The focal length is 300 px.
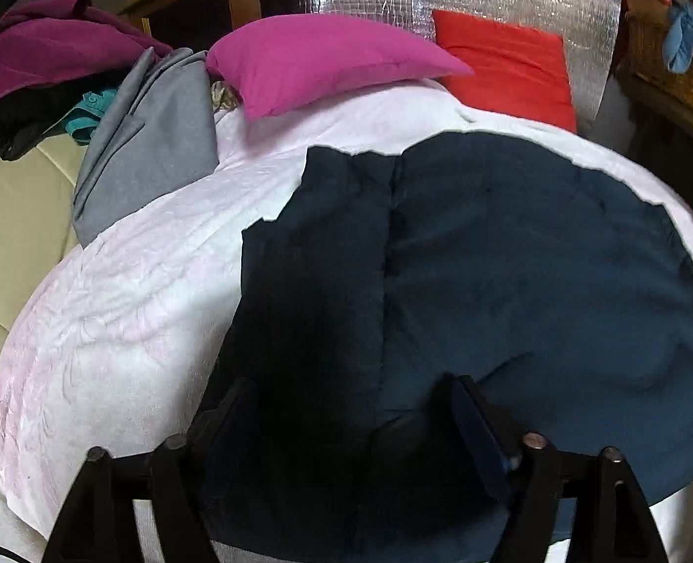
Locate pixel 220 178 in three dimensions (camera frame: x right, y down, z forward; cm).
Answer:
(-17.7, -14.7, 38.3)

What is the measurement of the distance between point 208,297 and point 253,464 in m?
0.153

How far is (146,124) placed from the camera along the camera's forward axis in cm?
36.3

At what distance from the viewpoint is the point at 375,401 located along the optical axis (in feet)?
0.367

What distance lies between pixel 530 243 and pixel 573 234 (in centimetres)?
4.6

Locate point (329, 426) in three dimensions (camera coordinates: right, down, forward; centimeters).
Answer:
(-0.7, 5.6, 10.8)

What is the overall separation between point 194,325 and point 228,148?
36.3cm

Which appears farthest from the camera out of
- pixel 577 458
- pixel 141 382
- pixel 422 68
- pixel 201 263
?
pixel 422 68

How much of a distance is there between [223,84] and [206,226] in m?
0.318

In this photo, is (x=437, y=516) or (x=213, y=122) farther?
(x=213, y=122)

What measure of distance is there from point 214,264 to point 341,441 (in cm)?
19.4

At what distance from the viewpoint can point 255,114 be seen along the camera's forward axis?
12.57 inches

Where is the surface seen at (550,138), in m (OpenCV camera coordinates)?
(0.408, -0.299, 0.458)

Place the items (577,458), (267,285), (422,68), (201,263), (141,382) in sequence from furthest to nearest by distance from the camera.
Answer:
1. (422,68)
2. (201,263)
3. (141,382)
4. (267,285)
5. (577,458)

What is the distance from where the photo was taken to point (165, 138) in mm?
370

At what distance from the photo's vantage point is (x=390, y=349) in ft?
0.402

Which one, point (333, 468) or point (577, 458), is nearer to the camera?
point (577, 458)

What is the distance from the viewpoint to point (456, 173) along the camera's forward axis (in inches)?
8.05

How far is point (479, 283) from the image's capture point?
0.454 ft

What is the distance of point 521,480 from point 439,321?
0.263ft

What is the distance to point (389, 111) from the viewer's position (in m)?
0.432

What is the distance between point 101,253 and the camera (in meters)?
0.298

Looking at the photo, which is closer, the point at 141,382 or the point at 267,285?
the point at 267,285
